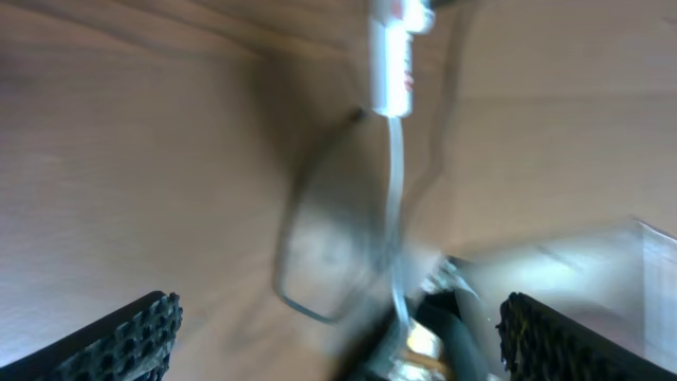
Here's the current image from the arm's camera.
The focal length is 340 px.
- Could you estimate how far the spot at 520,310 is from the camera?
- About 89 millimetres.
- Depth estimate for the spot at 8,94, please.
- About 150 millimetres.
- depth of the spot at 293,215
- About 333 millimetres.
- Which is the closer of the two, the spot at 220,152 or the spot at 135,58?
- The spot at 135,58.
